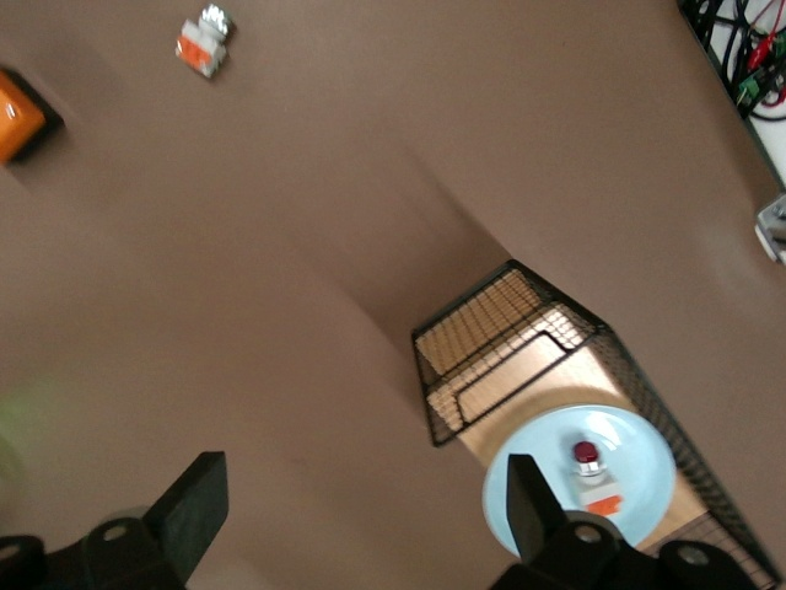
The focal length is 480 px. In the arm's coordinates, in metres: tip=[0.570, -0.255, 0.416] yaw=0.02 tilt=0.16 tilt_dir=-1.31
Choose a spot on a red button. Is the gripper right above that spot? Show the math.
Red button: at (588, 459)
Going straight down, the gripper lands at: (374, 267)
Gap right in the image ≈ 0.201 m
Gap up in the image ≈ -0.159 m
Image right, in the arm's axes = (cos(yaw), sin(yaw)) = (cos(0.02), sin(0.02)) = (1.000, 0.020)
Image up, in the arm's axes = (-sin(yaw), cos(yaw)) = (-0.020, 1.000)
Move = gap right · image right + gap up · image up = 0.201 · (1.000, 0.020) + (-0.159) · (-0.020, 1.000) = (0.204, -0.155) m
Target = tip + move = (0.570, -0.255) + (0.204, -0.155) = (0.774, -0.410) m
Length of the move = √(0.204² + (-0.155)²) = 0.256 m
Lined up (within 0.02 m)? 0.256 ≥ 0.02, so no
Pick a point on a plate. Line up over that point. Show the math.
Plate: at (639, 459)
Going straight down, the gripper lands at: (374, 267)
Gap right in the image ≈ 0.259 m
Gap up in the image ≈ -0.170 m
Image right, in the arm's axes = (cos(yaw), sin(yaw)) = (cos(0.02), sin(0.02)) = (1.000, 0.020)
Image up, in the arm's axes = (-sin(yaw), cos(yaw)) = (-0.020, 1.000)
Move = gap right · image right + gap up · image up = 0.259 · (1.000, 0.020) + (-0.170) · (-0.020, 1.000) = (0.262, -0.165) m
Target = tip + move = (0.570, -0.255) + (0.262, -0.165) = (0.832, -0.420) m
Length of the move = √(0.262² + (-0.165)²) = 0.310 m
Lined up before the move (within 0.02 m)? 0.310 ≥ 0.02, so no
